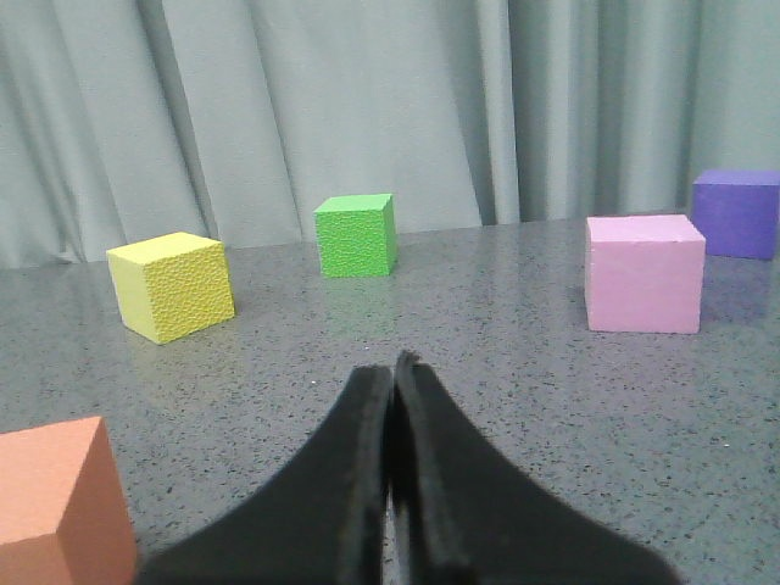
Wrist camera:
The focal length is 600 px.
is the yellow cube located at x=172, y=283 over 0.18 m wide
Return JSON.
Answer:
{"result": false}
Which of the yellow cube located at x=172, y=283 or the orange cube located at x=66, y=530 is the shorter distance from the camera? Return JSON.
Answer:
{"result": "orange cube"}
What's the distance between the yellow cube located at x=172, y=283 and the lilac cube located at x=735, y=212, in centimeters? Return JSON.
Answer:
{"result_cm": 43.2}
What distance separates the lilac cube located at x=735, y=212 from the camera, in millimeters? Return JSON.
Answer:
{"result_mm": 477}
